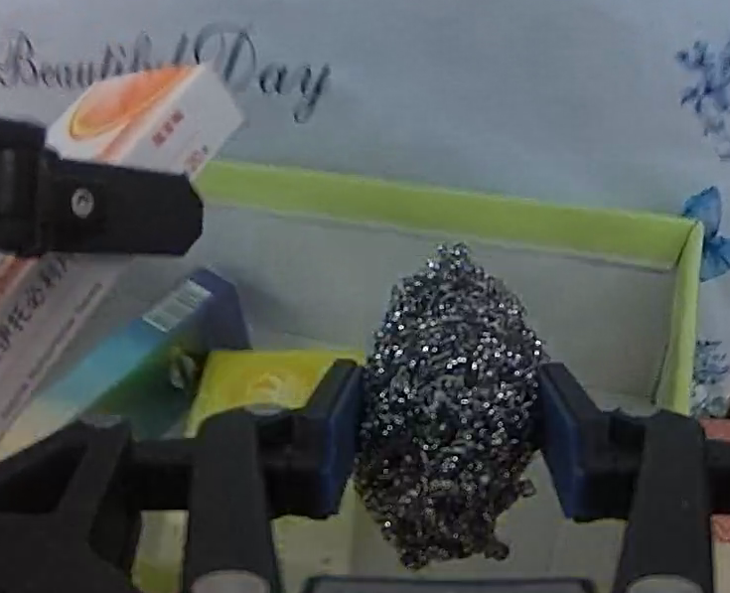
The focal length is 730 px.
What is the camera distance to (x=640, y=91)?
0.685 feet

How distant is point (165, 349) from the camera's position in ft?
0.937

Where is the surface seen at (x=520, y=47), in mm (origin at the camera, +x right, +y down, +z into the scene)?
(47, -76, 214)

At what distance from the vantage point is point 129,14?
0.848ft

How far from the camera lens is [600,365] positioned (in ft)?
0.888

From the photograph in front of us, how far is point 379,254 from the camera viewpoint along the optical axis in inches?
10.91

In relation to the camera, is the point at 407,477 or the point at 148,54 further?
the point at 148,54

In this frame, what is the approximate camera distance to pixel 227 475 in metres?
0.082

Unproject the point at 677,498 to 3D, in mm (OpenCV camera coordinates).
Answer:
(34, 23, 74)

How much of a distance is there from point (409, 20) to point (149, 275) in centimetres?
17.7

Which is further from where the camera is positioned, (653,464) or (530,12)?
(530,12)

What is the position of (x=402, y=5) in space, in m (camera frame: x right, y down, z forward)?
(0.011, -0.091, 0.220)

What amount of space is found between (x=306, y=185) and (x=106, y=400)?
0.366 ft

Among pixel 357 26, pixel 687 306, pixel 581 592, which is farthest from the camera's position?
pixel 357 26

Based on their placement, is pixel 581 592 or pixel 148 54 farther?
pixel 148 54

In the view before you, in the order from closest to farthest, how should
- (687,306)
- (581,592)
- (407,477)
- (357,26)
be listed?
(581,592) → (407,477) → (687,306) → (357,26)

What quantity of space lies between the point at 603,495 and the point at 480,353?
44 mm

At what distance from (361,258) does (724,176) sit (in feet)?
0.447

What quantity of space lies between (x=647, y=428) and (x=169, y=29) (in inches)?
9.07

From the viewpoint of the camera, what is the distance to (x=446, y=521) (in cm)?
12.1

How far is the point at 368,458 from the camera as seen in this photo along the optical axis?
5.02 inches

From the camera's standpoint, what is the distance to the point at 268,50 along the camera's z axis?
0.812 feet

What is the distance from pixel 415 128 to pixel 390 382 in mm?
134
